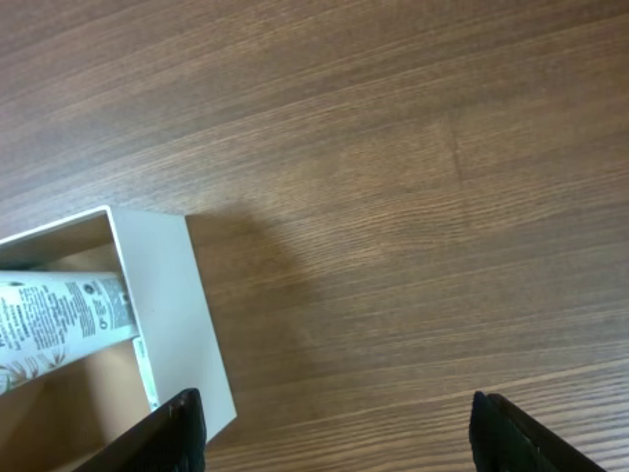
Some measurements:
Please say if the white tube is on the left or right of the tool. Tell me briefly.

The answer is left.

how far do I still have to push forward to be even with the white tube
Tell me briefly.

About 0.126 metres, forward only.

